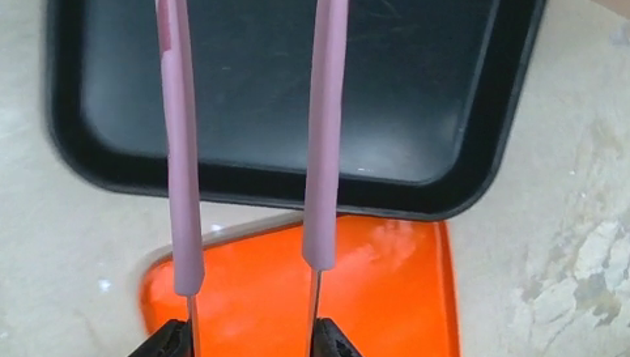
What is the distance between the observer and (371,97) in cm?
31.8

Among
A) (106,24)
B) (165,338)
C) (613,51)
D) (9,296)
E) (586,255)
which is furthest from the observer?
(586,255)

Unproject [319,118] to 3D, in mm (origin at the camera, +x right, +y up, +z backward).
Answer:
(1, 12, -122)

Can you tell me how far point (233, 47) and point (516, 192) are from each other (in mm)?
195

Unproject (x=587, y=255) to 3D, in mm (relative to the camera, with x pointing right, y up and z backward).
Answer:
(184, -53, -385)

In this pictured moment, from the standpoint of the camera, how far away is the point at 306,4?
29.7cm

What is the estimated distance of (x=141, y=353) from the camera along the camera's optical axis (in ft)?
0.355

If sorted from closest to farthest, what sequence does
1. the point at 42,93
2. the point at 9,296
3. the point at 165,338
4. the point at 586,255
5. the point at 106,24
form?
the point at 165,338 → the point at 42,93 → the point at 106,24 → the point at 9,296 → the point at 586,255

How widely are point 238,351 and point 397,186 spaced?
0.457ft

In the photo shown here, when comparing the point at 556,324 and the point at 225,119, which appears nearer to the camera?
the point at 225,119

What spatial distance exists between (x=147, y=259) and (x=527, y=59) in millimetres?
233

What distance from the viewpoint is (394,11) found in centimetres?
30.9

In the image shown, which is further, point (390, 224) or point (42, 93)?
point (390, 224)

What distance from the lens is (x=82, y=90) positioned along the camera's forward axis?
0.279 metres

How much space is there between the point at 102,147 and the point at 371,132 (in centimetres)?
14.6

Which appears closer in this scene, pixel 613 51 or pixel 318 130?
pixel 318 130

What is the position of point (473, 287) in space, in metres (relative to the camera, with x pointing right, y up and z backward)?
(0.104, -0.072, -0.370)

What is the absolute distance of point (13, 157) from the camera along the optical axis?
0.281 m

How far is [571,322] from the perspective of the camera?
1.306 ft

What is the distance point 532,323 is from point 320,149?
1.065ft

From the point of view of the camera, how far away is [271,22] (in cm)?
29.5

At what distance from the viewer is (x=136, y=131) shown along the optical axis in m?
0.292
